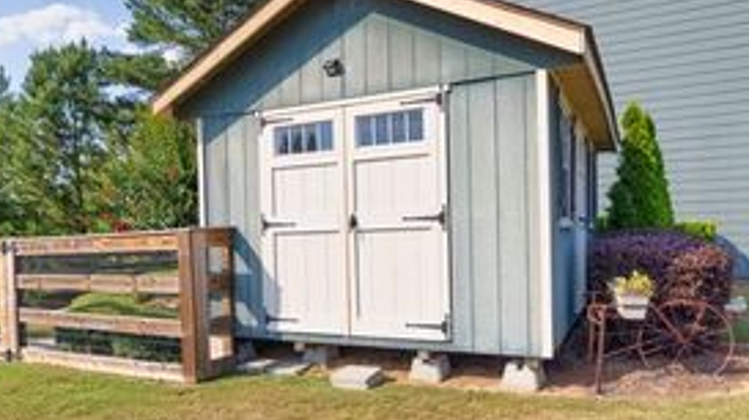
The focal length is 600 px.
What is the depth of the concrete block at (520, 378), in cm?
475.6
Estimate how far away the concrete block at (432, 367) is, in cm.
505.3
